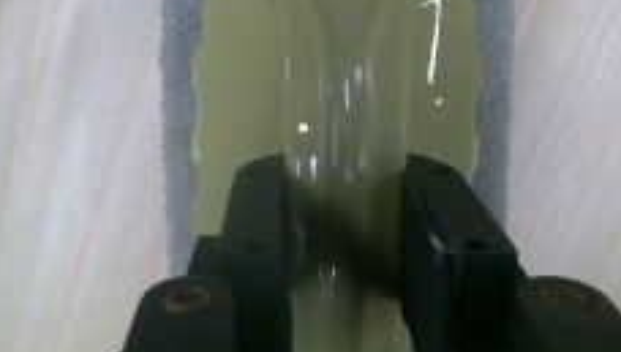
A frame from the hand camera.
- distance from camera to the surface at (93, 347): 19.9 cm
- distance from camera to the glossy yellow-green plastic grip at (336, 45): 9.2 cm
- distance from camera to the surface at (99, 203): 18.8 cm
